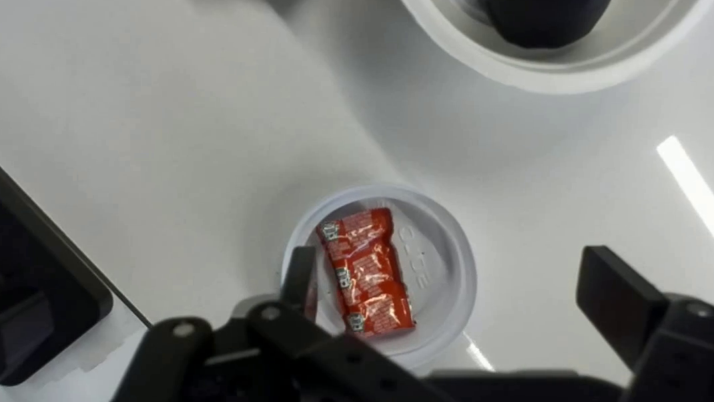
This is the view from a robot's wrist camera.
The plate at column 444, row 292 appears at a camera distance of 24 centimeters.
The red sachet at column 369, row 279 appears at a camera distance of 23 centimeters.
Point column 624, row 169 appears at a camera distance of 25 centimeters.
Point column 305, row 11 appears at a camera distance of 23 centimeters.
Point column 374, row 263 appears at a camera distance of 23 centimeters.
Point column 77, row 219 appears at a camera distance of 23 centimeters.
